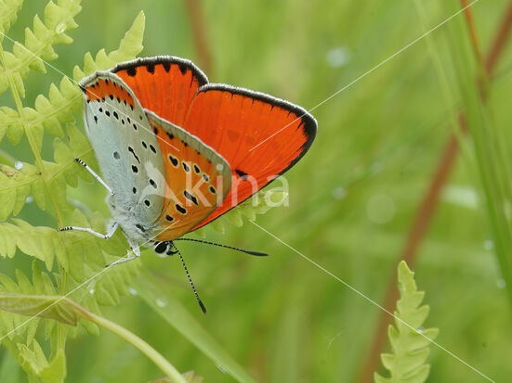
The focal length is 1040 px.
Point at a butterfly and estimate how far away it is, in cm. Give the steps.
Position in the image: (183, 146)
Endpoints: (77, 159), (315, 132)
Size in pixels = √((315 − 77)² + (159 − 132)²) = 240 px
Real size ≈ 2.3 cm
Depth = focal length × real size ÷ size in pixels = 1040 × 2.3 ÷ 240 = 10.0 cm
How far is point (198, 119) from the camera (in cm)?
10.0
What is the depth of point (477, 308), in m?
0.145
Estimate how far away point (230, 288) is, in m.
0.133
